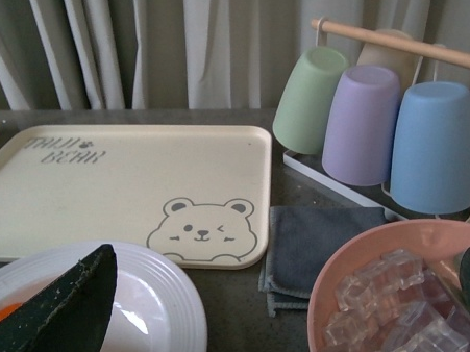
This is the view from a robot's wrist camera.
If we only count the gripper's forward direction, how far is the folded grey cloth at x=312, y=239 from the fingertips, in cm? 24.4 centimeters ahead.
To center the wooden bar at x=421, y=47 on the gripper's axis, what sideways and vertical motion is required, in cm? Move 15.6 centimeters right and 3.4 centimeters down.
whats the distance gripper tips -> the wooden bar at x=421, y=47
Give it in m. Roughly 0.374 meters.
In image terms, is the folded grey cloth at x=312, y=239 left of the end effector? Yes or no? No.
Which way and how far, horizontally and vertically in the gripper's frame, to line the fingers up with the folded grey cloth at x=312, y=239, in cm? Shift 4.8 centimeters right and 20.0 centimeters down.
